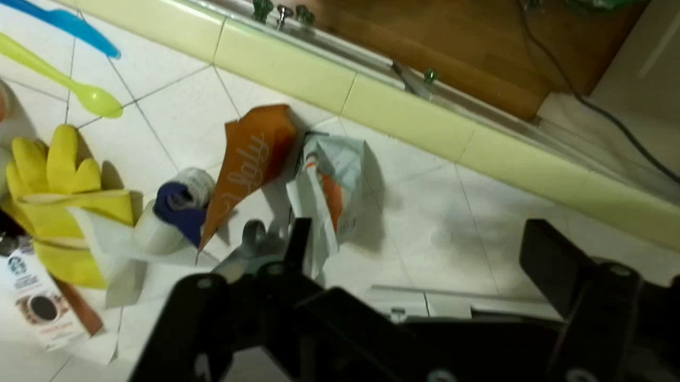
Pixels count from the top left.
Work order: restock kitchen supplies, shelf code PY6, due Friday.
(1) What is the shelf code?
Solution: Shelf code PY6
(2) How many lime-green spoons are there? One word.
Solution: One
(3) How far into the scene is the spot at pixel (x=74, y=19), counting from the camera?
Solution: 42.6cm
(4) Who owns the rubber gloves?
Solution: I can't tell from the photo who owns them.
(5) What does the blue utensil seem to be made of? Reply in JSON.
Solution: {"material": "plastic"}
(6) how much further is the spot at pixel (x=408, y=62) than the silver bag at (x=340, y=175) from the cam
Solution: 90.6cm
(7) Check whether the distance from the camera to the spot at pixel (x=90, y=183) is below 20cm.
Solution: No
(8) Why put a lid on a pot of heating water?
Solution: A lid traps heat, so the water boils sooner.
